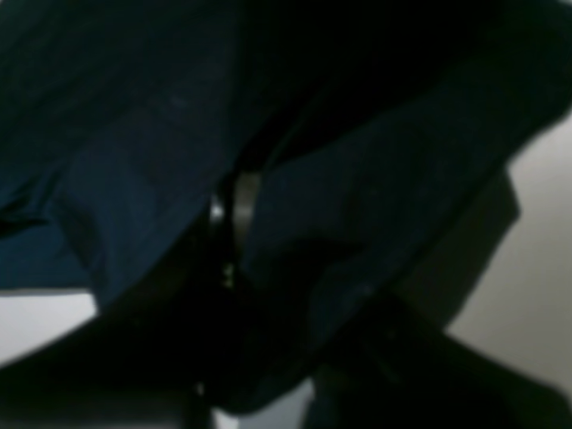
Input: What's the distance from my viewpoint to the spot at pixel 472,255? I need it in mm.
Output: Roughly 105 millimeters.
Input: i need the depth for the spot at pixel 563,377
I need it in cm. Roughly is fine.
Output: It's about 10 centimeters away.
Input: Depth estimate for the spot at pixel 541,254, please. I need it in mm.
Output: Looks like 106 millimeters.
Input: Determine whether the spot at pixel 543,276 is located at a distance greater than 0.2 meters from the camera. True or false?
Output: False
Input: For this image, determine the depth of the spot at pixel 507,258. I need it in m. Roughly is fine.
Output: About 0.11 meters.
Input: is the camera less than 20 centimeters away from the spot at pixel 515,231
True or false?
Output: True
